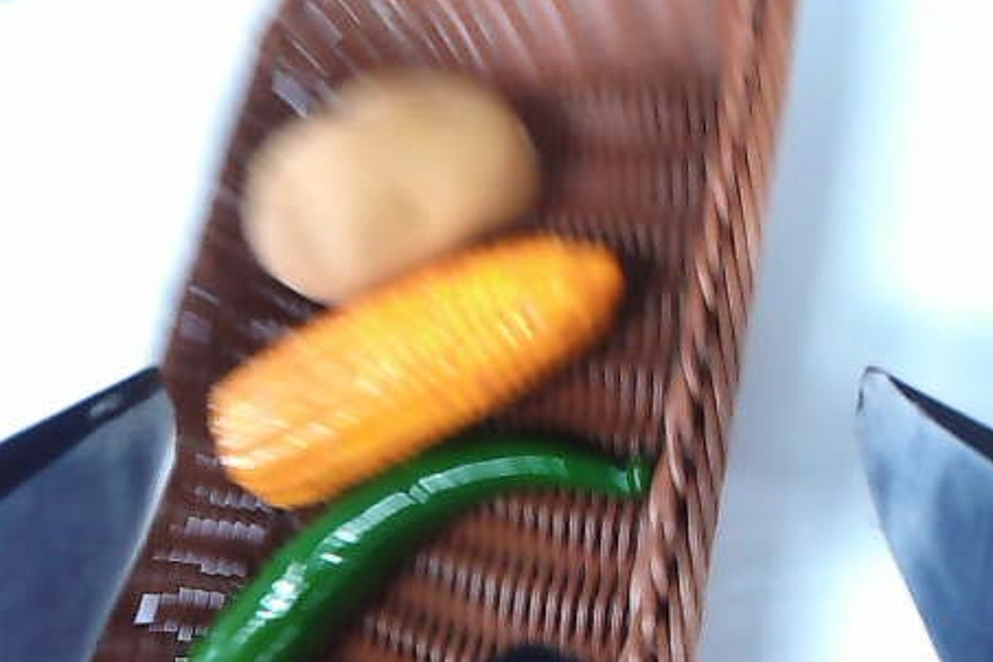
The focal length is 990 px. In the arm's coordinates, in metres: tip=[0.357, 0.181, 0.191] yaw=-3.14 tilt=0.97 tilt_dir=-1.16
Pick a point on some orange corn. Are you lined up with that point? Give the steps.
Orange corn: at (417, 362)
Going straight down, the gripper lands at: (821, 564)
Gap right in the picture ≈ -0.093 m
Gap up in the picture ≈ 0.051 m
Picture right, in the arm's axes = (cos(yaw), sin(yaw)) = (cos(-3.14), sin(-3.14)) = (-1.000, -0.002)
Picture up, in the arm's axes = (-sin(yaw), cos(yaw)) = (0.002, -1.000)
Move = gap right * picture right + gap up * picture up = -0.093 * (-1.000, -0.002) + 0.051 * (0.002, -1.000) = (0.093, -0.051) m
New position = tip + move = (0.357, 0.181) + (0.093, -0.051) = (0.450, 0.130) m
Length of the move = sqrt(0.093^2 + (-0.051)^2) = 0.106 m
Lined up (within 0.02 m)? 0.106 >= 0.02, so no
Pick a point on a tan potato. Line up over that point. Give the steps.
Tan potato: at (393, 180)
Going straight down, the gripper lands at: (821, 564)
Gap right in the picture ≈ -0.090 m
Gap up in the picture ≈ 0.100 m
Picture right, in the arm's axes = (cos(yaw), sin(yaw)) = (cos(-3.14), sin(-3.14)) = (-1.000, -0.002)
Picture up, in the arm's axes = (-sin(yaw), cos(yaw)) = (0.002, -1.000)
Move = gap right * picture right + gap up * picture up = -0.090 * (-1.000, -0.002) + 0.100 * (0.002, -1.000) = (0.090, -0.100) m
New position = tip + move = (0.357, 0.181) + (0.090, -0.100) = (0.447, 0.081) m
Length of the move = sqrt(0.090^2 + (-0.100)^2) = 0.135 m
Lined up before the move (within 0.02 m)? 0.135 >= 0.02, so no
